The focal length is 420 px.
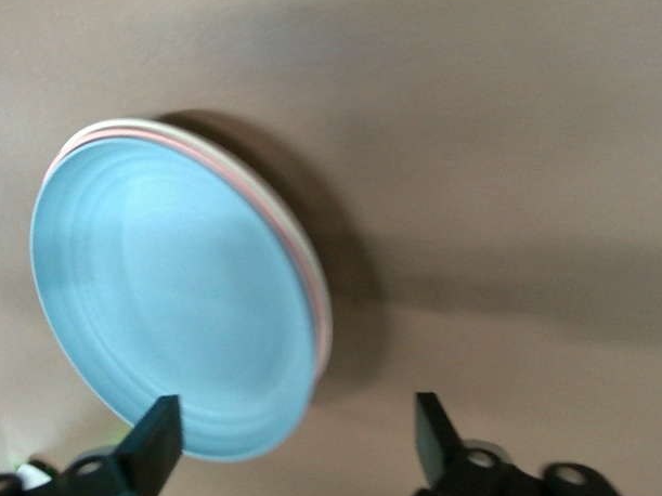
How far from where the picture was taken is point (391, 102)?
0.179 m

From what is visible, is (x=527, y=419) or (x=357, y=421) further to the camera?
(x=357, y=421)

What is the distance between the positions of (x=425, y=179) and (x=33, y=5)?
0.791 feet

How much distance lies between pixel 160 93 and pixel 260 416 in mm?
202

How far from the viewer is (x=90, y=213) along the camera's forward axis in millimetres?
262

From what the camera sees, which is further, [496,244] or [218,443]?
[218,443]

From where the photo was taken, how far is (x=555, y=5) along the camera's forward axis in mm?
142

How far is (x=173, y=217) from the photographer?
0.236m

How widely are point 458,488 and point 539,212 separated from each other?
123 millimetres

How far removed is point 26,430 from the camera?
1.966 feet

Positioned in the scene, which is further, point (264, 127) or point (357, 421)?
point (357, 421)

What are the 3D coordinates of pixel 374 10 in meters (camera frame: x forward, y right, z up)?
(0.164, 0.017, 0.093)

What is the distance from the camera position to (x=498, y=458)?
0.105 m

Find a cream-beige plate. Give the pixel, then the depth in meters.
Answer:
(130, 126), 0.208 meters

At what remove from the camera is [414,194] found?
0.639 ft

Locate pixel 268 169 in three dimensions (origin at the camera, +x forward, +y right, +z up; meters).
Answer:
(0.219, -0.033, 0.041)

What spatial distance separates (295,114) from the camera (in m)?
0.198

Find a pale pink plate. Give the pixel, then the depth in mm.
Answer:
(303, 263), 206 mm

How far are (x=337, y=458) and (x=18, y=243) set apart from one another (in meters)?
0.329
